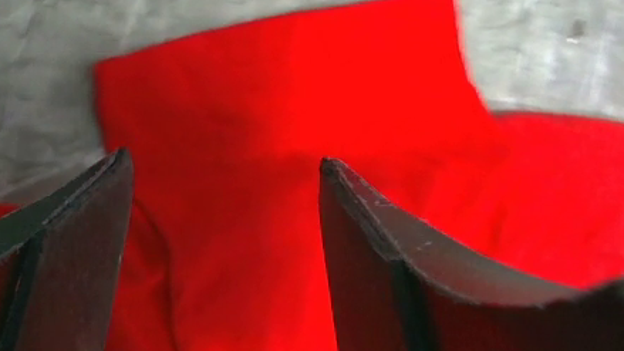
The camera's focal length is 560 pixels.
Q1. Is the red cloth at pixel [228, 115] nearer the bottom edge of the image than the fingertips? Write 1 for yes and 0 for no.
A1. 0

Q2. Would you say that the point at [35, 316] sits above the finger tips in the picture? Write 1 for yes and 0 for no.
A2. 0

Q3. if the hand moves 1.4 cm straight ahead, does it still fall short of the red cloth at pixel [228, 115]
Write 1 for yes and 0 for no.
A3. 1

